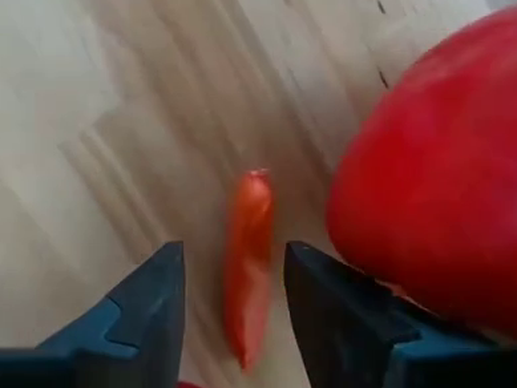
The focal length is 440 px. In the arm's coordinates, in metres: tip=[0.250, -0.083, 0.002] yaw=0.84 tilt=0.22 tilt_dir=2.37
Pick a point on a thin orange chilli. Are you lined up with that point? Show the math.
Thin orange chilli: pixel (245, 265)
Where the gripper would land: (242, 255)
Offset right in the picture ≈ 0.001 m
Offset up in the picture ≈ -0.002 m
Picture right, in the arm's axes = (cos(yaw), sin(yaw)) = (cos(0.84), sin(0.84)) = (0.667, 0.745)
Picture up, in the arm's axes = (-sin(yaw), cos(yaw)) = (-0.745, 0.667)
Move = offset right × picture right + offset up × picture up = 0.001 × (0.667, 0.745) + (-0.002) × (-0.745, 0.667) = (0.002, -0.001) m
New position = tip + move = (0.250, -0.083) + (0.002, -0.001) = (0.252, -0.084) m
Distance to move = √(0.002² + (-0.001)²) = 0.002 m
Lined up (within 0.02 m)? 0.002 < 0.02, so yes
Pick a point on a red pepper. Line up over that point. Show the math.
Red pepper: pixel (487, 184)
Where the gripper would land: (242, 255)
Offset right in the picture ≈ 0.031 m
Offset up in the picture ≈ 0.025 m
Picture right, in the arm's axes = (cos(yaw), sin(yaw)) = (cos(0.84), sin(0.84)) = (0.667, 0.745)
Picture up, in the arm's axes = (-sin(yaw), cos(yaw)) = (-0.745, 0.667)
Move = offset right × picture right + offset up × picture up = 0.031 × (0.667, 0.745) + 0.025 × (-0.745, 0.667) = (0.002, 0.040) m
New position = tip + move = (0.250, -0.083) + (0.002, 0.040) = (0.252, -0.043) m
Distance to move = √(0.002² + 0.040²) = 0.040 m
Already lined up (within 0.02 m)? 0.040 ≥ 0.02, so no
